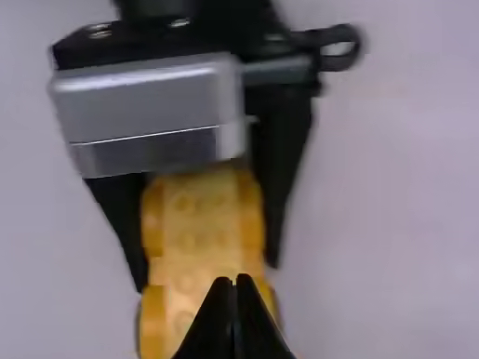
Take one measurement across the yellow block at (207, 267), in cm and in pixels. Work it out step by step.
Real size ≈ 4.9 cm
Edges: (149, 275), (263, 260)
Size in pixels = √((263 - 149)² + (275 - 260)²) = 115 px
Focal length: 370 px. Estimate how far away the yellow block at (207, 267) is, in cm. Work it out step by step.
Distance = focal length × real size / size in pixels = 370 × 4.9 / 115 = 15.8 cm
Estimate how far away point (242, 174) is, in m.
0.166
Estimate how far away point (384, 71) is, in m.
0.243
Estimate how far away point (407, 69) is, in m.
0.244
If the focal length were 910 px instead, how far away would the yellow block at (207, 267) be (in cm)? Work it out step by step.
Distance = focal length × real size / size in pixels = 910 × 4.9 / 115 = 38.8 cm
